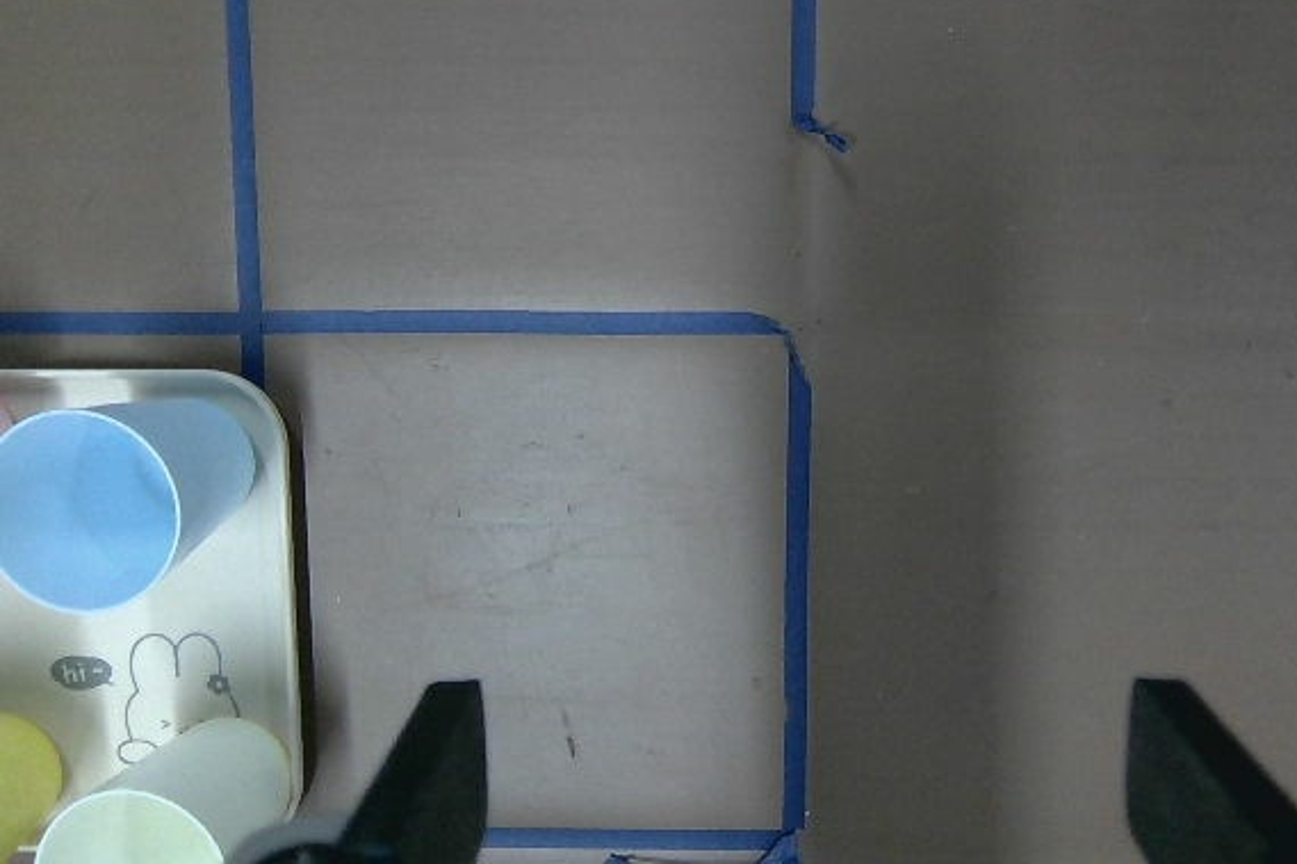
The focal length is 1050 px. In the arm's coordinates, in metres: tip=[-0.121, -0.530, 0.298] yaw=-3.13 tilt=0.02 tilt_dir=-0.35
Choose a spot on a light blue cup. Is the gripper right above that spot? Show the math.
Light blue cup: at (115, 488)
Where the gripper would land: (776, 385)
Gap right in the image ≈ -0.282 m
Gap up in the image ≈ -0.039 m
Image right, in the arm's axes = (cos(yaw), sin(yaw)) = (cos(-3.13), sin(-3.13)) = (-1.000, -0.012)
Image up, in the arm's axes = (-sin(yaw), cos(yaw)) = (0.012, -1.000)
Move = gap right · image right + gap up · image up = -0.282 · (-1.000, -0.012) + (-0.039) · (0.012, -1.000) = (0.282, 0.042) m
Goal = tip + move = (-0.121, -0.530) + (0.282, 0.042) = (0.161, -0.488) m
Length of the move = √(0.282² + 0.042²) = 0.285 m
Lined up (within 0.02 m)? 0.285 ≥ 0.02, so no
